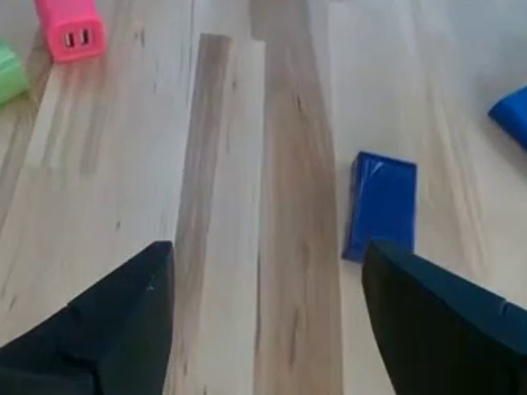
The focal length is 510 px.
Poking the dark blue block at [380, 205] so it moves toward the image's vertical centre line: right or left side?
Right
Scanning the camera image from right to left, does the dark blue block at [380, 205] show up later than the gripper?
No
